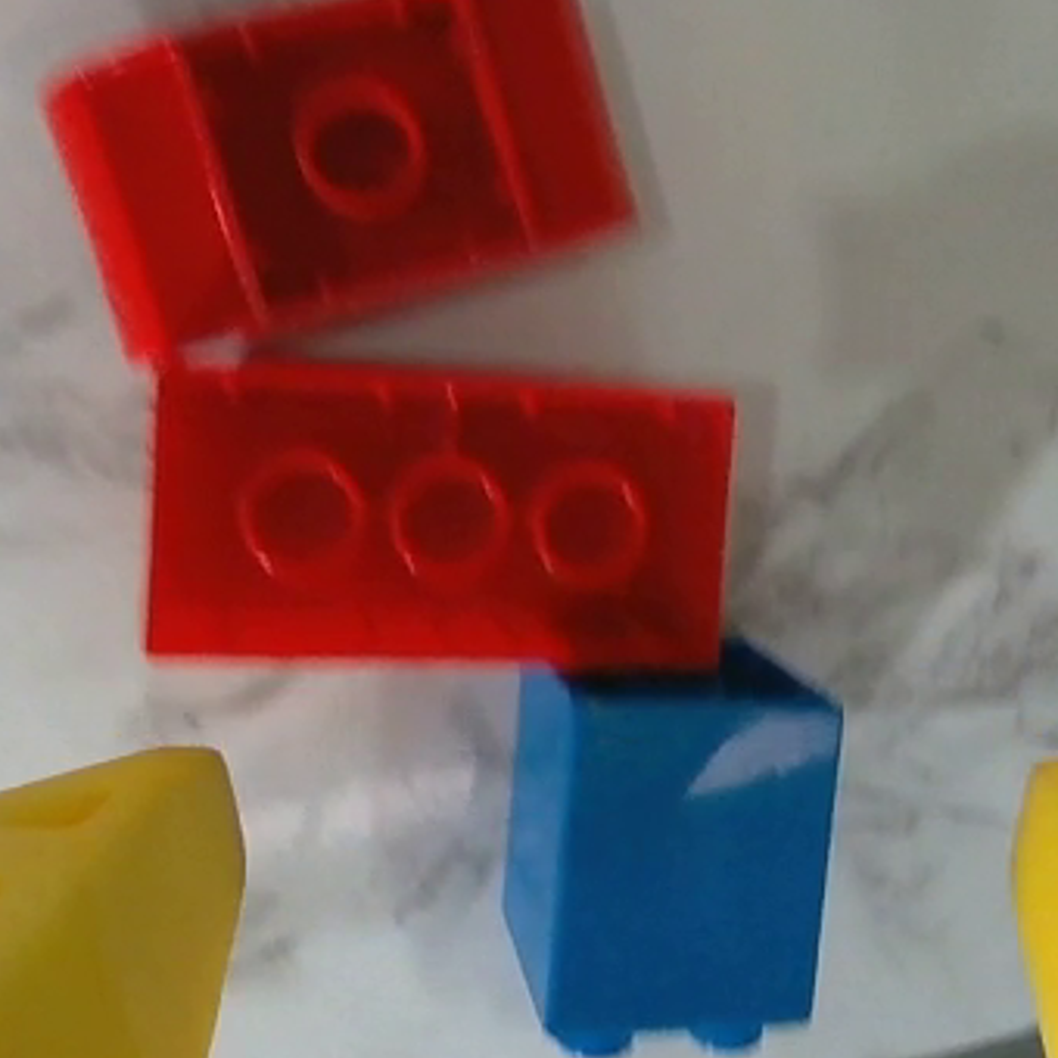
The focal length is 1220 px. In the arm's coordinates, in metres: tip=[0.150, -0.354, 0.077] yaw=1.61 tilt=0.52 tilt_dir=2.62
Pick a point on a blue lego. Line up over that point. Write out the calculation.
Blue lego: pixel (667, 863)
Spot straight below the gripper: (513, 661)
Gap right in the image ≈ 0.015 m
Gap up in the image ≈ -0.021 m
Image right, in the arm's axes = (cos(yaw), sin(yaw)) = (cos(1.61), sin(1.61)) = (-0.039, 0.999)
Image up, in the arm's axes = (-sin(yaw), cos(yaw)) = (-0.999, -0.039)
Move = gap right · image right + gap up · image up = 0.015 · (-0.039, 0.999) + (-0.021) · (-0.999, -0.039) = (0.020, 0.016) m
Goal = tip + move = (0.150, -0.354) + (0.020, 0.016) = (0.170, -0.338) m
Distance to move = √(0.020² + 0.016²) = 0.026 m
Lined up before moving (within 0.02 m)? 0.026 ≥ 0.02, so no
